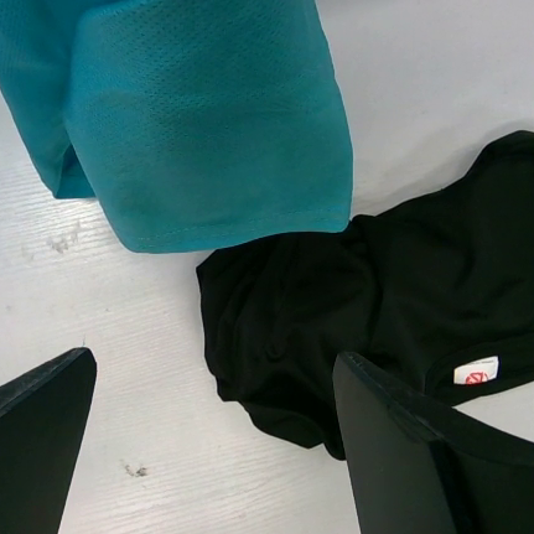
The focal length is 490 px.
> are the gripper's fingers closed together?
no, there's a wide gap between them.
> How far forward along the gripper's pointing direction does the t-shirt @ (420, 297) sit relative to the gripper's fingertips in metres? Just the number.
0.13
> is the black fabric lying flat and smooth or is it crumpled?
it's crumpled, with plenty of wrinkles and folds.
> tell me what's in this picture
a teal piece of fabric and a black piece of clothing with a small white and red label are lying on a pale, wood-grained surface, with two dark gripper fingers at the bottom.
> so is the t-shirt @ (420, 297) left of the tool tip or what
Return a boolean.
False
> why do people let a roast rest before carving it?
resting helps the meat hold on to its juices when it's cut.
